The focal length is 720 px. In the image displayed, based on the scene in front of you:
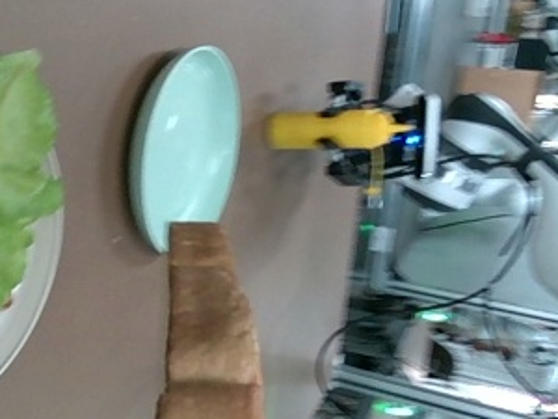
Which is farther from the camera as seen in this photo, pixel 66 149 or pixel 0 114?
pixel 66 149

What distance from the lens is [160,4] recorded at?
64.2 cm

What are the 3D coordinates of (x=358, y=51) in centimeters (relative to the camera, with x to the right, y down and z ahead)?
(14.6, -29.3, 137.7)

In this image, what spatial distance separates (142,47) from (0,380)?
29.8cm

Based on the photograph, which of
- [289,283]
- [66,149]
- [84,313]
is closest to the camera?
[66,149]

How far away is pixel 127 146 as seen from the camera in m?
0.626

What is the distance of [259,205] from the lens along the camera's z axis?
993mm

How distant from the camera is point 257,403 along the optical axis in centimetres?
13.1

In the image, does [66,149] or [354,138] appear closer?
[66,149]

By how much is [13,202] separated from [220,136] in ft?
1.214

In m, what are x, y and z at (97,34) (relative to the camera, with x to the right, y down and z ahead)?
(-0.138, -0.132, 0.555)

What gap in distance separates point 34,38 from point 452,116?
0.687 m

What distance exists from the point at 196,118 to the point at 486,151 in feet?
1.565

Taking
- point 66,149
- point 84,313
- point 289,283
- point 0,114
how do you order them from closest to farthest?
point 0,114, point 66,149, point 84,313, point 289,283

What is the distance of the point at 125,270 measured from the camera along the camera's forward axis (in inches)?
25.94

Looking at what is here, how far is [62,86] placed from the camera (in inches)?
20.66

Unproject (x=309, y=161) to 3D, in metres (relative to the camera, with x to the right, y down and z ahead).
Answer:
(0.049, -0.078, 1.200)

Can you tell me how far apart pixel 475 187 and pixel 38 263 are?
743mm

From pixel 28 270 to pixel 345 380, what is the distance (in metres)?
1.489

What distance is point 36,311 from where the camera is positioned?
498 mm

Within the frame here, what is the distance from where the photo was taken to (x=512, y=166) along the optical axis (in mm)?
1033

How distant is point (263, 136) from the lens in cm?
96.1
